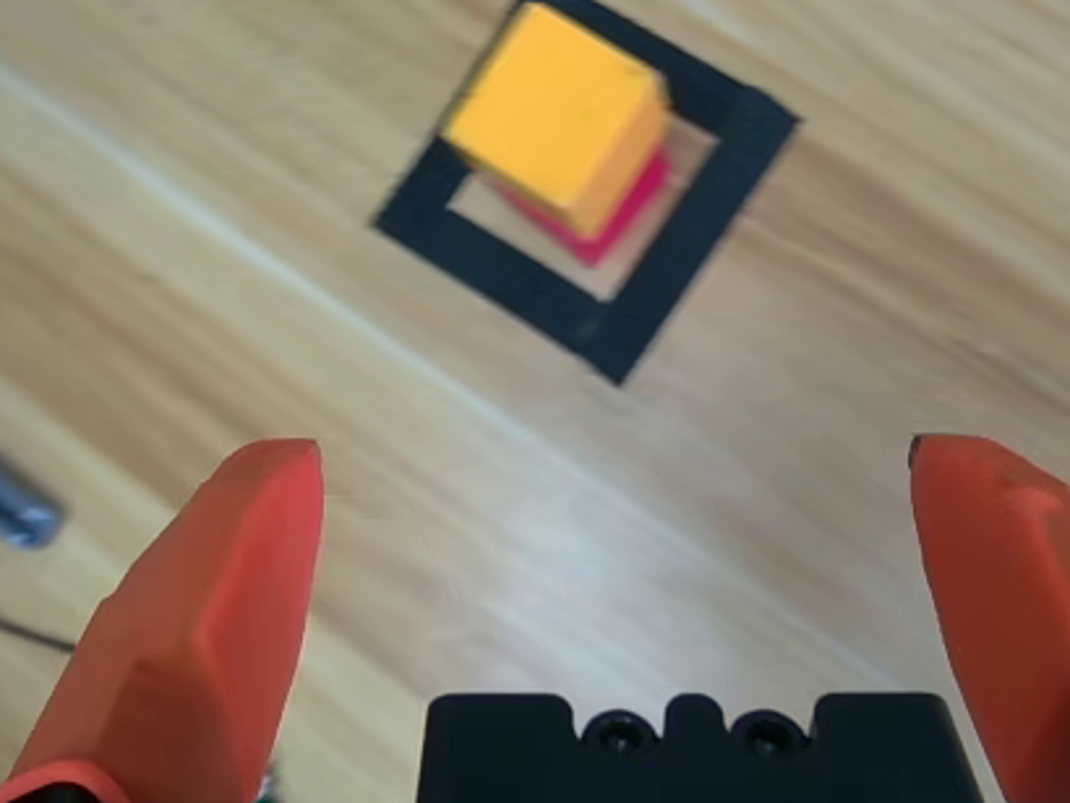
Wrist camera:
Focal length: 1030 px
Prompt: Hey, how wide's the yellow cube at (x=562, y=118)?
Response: 4.9 centimetres

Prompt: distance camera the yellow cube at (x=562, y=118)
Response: 25.0 centimetres

